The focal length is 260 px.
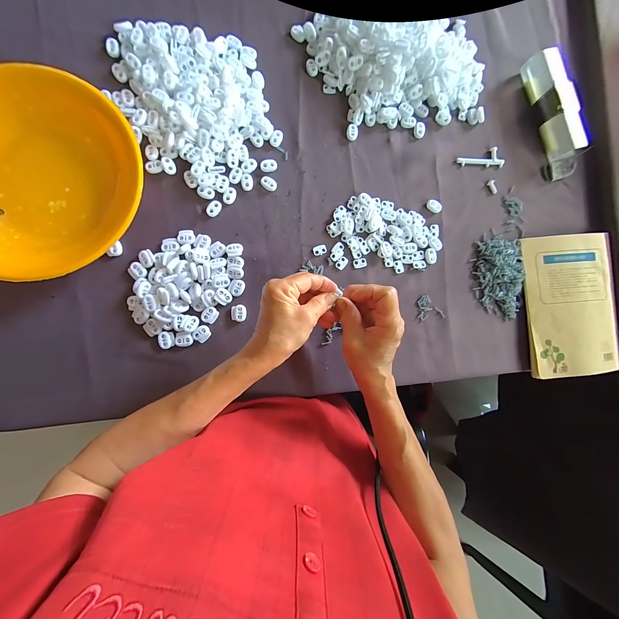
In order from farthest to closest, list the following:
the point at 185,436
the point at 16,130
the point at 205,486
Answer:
1. the point at 16,130
2. the point at 185,436
3. the point at 205,486

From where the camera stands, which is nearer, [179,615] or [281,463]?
[179,615]

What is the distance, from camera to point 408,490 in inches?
11.48

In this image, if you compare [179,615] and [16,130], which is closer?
[179,615]

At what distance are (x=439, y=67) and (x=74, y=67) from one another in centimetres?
49.2

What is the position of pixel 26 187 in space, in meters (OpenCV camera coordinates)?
(-0.350, -0.151, 0.326)

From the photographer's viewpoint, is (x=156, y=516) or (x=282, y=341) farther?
(x=282, y=341)

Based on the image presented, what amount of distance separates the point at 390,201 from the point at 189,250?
287 millimetres

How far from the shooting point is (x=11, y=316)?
1.052ft

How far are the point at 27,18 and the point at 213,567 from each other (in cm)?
64.2

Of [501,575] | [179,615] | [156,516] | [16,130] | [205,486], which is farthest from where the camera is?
[501,575]

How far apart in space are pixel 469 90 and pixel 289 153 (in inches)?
11.70

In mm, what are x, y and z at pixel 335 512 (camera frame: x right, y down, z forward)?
(24, 188, 244)

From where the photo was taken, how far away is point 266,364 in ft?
0.835

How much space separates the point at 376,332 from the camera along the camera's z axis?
272mm

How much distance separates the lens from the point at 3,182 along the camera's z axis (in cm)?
32.6

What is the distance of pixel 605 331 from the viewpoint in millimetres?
400

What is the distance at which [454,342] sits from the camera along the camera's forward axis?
389mm

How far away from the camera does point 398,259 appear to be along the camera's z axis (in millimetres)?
380

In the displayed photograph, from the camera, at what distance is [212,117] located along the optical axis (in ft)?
1.125

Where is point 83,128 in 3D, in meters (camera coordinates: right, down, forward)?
(-0.270, -0.215, 0.314)

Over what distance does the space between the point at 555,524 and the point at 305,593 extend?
59.3 cm

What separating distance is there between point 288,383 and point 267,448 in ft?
0.298
